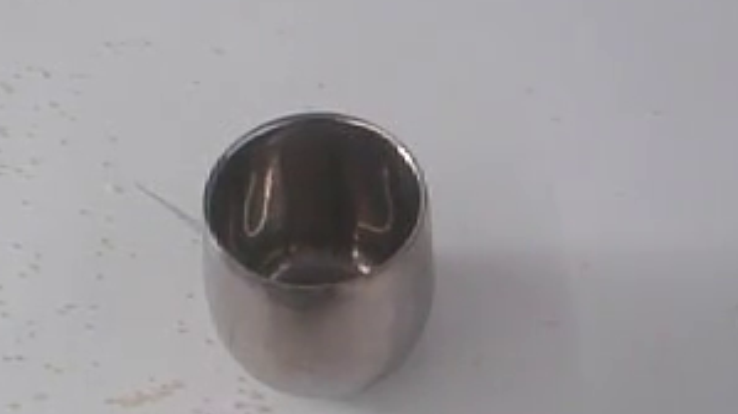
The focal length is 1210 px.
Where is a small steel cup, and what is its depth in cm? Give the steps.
Location: (314, 200)
Opposite edges: (319, 114), (319, 395)
Span in pixels = 395 - 114 = 281 px
Physical span: about 9.0 cm
Depth = focal length * physical span / span in pixels = 1210 * 9.0 / 281 = 38.8 cm
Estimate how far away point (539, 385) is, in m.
0.414
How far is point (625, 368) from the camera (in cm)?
41.5
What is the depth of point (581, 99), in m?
0.478
